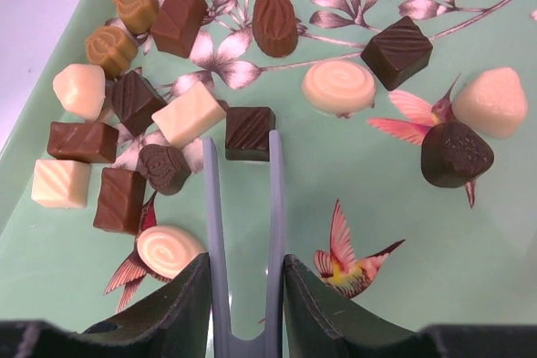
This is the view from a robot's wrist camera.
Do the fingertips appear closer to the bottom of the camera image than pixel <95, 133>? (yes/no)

Yes.

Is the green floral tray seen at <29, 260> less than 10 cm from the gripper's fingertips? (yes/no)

No.

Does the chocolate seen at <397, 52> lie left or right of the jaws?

Right.

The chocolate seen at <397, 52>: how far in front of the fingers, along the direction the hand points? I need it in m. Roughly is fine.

0.10 m.

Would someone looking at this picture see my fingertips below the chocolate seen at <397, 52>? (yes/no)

Yes.

